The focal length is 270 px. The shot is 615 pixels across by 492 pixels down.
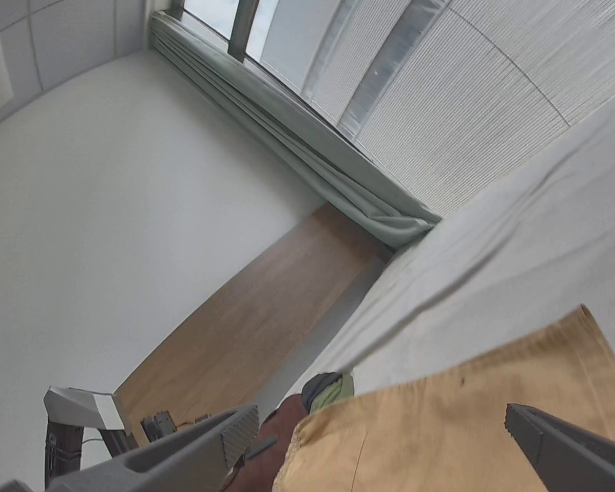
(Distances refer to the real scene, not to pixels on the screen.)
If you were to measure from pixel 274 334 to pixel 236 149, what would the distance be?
1034mm

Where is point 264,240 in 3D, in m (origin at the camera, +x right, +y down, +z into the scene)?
(-0.204, -0.027, 1.294)

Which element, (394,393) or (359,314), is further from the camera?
(359,314)

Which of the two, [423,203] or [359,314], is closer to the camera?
[359,314]

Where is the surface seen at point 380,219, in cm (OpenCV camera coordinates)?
(33.8, -13.1, 122.4)

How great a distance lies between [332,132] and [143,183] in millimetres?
955

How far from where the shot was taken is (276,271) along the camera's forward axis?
120.4 cm

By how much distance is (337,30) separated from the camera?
104.2 cm

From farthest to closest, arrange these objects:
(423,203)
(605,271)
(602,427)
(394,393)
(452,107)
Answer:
(423,203) > (452,107) > (394,393) > (605,271) > (602,427)

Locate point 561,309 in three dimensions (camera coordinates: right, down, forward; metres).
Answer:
(0.245, 0.058, 0.178)

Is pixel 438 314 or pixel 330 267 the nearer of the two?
pixel 438 314

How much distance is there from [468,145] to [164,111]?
169.2 cm

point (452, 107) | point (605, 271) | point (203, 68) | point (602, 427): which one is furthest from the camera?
point (203, 68)

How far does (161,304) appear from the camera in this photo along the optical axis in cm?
105.0

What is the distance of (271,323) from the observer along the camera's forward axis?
1.081 meters

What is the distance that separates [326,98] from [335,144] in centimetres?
27.1

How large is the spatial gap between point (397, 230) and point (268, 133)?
85.3cm

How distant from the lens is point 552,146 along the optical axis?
547mm

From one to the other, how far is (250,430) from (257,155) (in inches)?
61.56

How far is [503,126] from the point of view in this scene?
0.753m

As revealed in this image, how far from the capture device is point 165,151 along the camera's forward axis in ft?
4.605

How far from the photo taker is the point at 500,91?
0.704 metres

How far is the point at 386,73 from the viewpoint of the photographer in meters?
0.987
